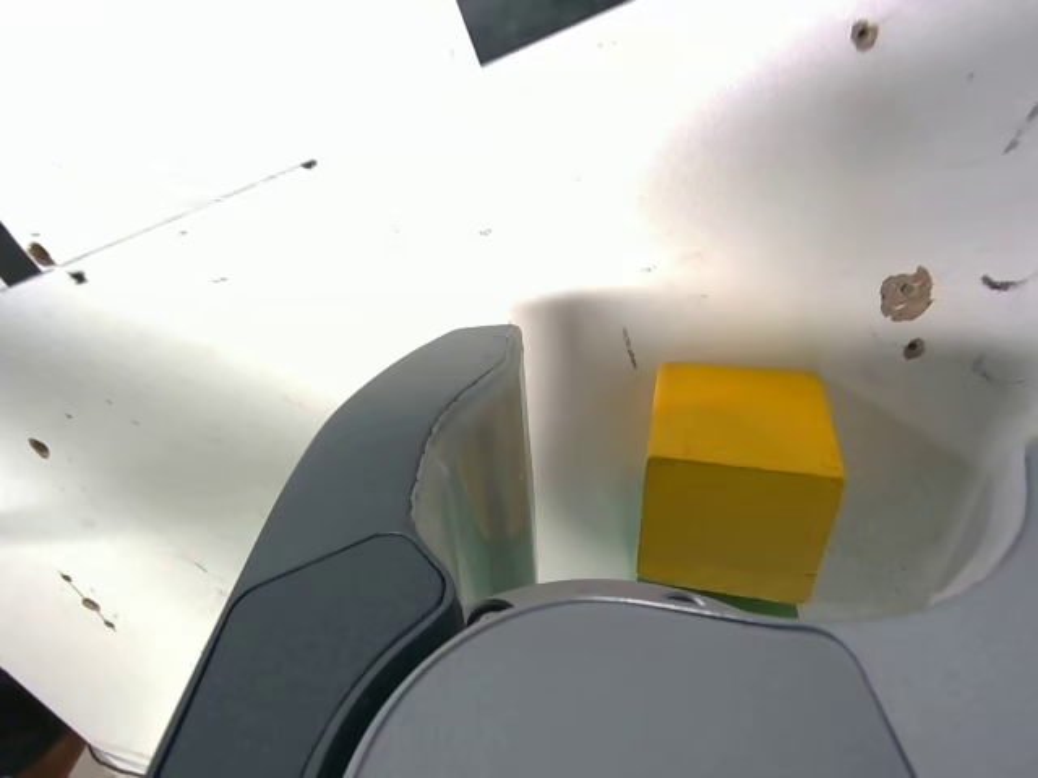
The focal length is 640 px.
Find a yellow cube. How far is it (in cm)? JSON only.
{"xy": [743, 469], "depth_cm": 12.5}
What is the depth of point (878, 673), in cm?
5.4
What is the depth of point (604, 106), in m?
0.14
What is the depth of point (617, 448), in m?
0.19
